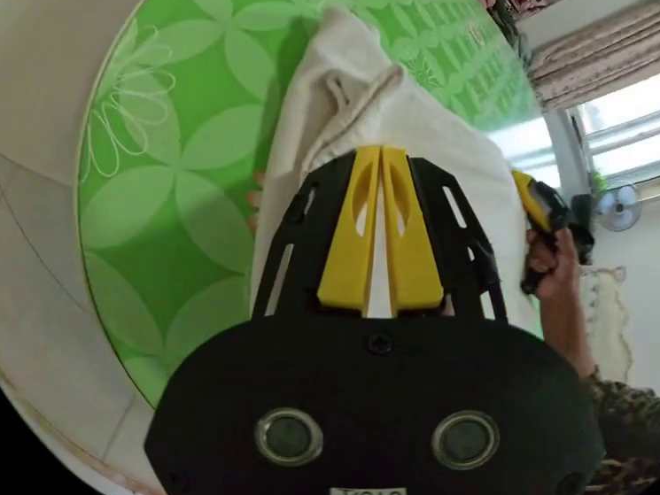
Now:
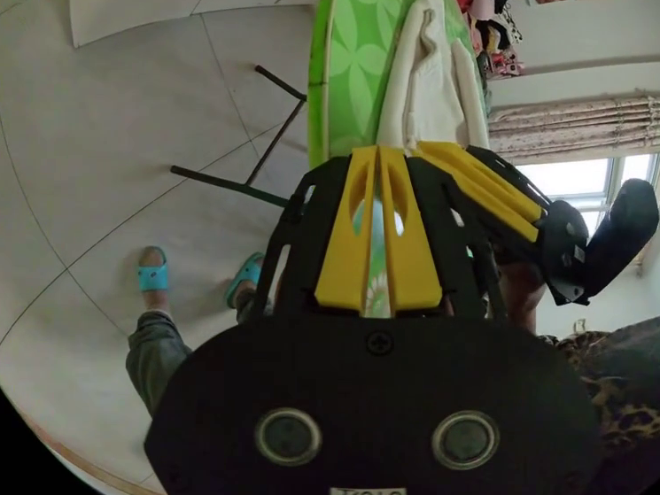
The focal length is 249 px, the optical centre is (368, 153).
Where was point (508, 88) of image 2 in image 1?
[541, 24]
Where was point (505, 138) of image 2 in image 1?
[556, 81]
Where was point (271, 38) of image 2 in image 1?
hidden
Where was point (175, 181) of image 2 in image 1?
hidden
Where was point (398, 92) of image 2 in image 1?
hidden
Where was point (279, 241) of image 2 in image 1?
on the gripper
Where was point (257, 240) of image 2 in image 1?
hidden
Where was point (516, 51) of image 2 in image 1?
out of view
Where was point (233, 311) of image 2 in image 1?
hidden
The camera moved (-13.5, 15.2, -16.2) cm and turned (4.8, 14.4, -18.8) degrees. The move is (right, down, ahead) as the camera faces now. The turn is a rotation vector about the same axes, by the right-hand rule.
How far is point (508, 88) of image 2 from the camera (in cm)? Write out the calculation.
In image 1: (541, 24)
Lens distortion: too large to triangulate
Depth ≈ 199.5 cm
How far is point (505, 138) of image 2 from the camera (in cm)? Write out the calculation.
In image 1: (556, 81)
Lens distortion: too large to triangulate
Depth ≈ 201.5 cm
